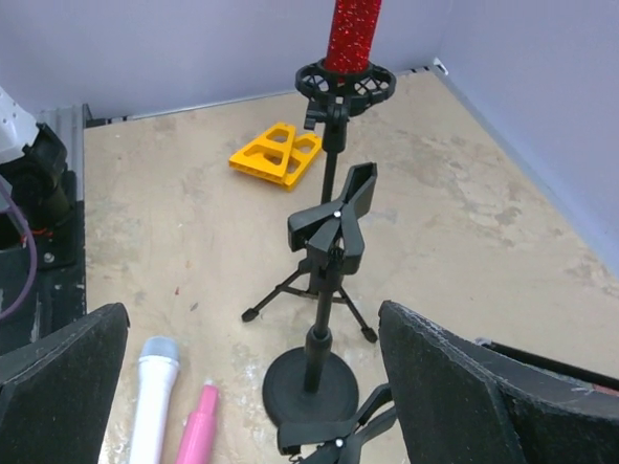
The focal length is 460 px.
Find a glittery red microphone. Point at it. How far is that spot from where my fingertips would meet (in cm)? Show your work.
Where the fingertips would meet: at (248, 338), depth ≈ 14.8 cm
Glittery red microphone: at (355, 54), depth ≈ 40.1 cm
Forward = object depth - fingertip depth = 40.1 - 14.8 = 25.3 cm
Right of the fingertips ≈ 9.1 cm
Down from the fingertips ≈ -20.6 cm
Total distance = sqrt(forward^2 + right^2 + down^2) = sqrt(25.3^2 + 9.1^2 + (-20.6)^2) = 33.9 cm
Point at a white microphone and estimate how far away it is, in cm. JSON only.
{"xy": [158, 361], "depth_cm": 50.8}
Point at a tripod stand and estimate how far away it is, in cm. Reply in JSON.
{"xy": [343, 94], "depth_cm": 39.7}
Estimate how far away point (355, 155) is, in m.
0.78
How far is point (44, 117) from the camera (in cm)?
85.8
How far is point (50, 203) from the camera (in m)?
0.64
